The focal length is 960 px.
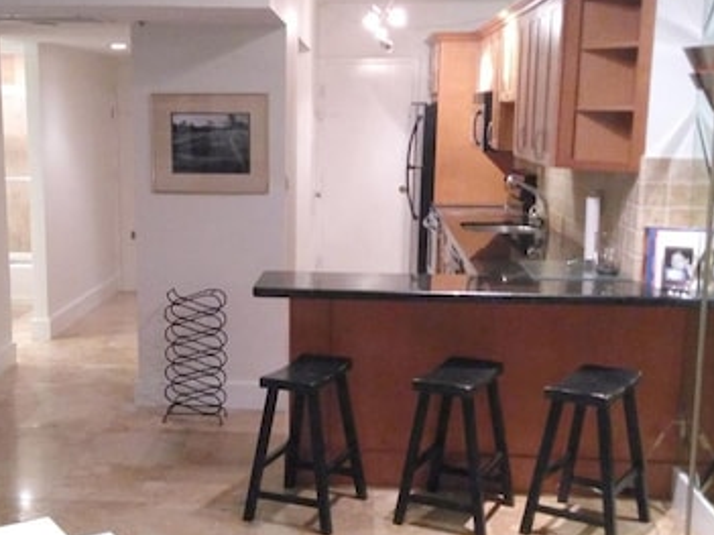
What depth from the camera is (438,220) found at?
6577mm

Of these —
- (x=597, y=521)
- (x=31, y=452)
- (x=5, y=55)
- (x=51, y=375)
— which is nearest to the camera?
(x=597, y=521)

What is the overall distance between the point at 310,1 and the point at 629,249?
11.1 feet

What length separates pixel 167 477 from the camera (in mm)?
4056

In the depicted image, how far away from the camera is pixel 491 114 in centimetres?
623

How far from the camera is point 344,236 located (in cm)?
801

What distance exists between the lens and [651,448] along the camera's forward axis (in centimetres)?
394

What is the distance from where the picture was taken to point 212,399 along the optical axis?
505cm

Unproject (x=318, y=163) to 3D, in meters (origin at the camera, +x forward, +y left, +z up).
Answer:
(7.92, 0.32, 0.85)

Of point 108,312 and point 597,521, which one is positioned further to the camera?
point 108,312

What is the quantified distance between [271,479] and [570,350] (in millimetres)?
1348

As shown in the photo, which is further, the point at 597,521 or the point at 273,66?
the point at 273,66

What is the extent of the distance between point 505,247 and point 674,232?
172cm

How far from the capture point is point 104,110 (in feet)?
25.4

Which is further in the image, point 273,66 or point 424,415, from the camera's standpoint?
point 273,66

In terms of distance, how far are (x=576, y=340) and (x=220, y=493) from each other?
1.57m

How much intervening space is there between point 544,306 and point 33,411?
2.73 meters

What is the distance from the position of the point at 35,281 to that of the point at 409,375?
360 cm

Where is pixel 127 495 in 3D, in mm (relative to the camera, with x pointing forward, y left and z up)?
(3840, 944, -937)

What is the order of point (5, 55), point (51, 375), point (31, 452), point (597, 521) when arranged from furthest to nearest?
point (5, 55), point (51, 375), point (31, 452), point (597, 521)

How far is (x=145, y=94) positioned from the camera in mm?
4847

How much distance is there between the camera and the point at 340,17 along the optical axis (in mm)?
7645

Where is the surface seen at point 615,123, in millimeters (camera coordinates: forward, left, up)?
(4158, -1072, 601)
